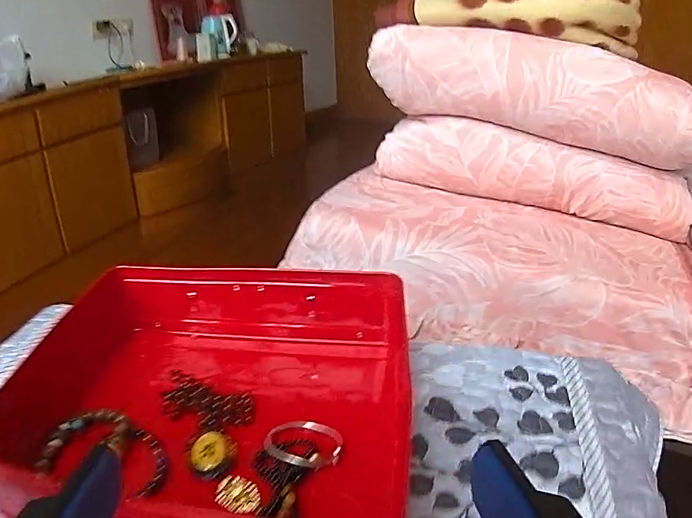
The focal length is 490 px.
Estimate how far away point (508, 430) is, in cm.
31.1
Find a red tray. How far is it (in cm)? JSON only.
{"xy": [316, 343], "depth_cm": 40.9}
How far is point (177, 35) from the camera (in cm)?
235.4
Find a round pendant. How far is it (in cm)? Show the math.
Pixel: (215, 450)
Edges: (194, 471), (229, 436)
Size in pixels = sqrt((229 - 194)^2 + (471 - 436)^2) = 49 px
Physical size ≈ 3.2 cm
Distance = focal length * physical size / size in pixels = 490 * 3.2 / 49 = 32.0 cm
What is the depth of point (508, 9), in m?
0.69
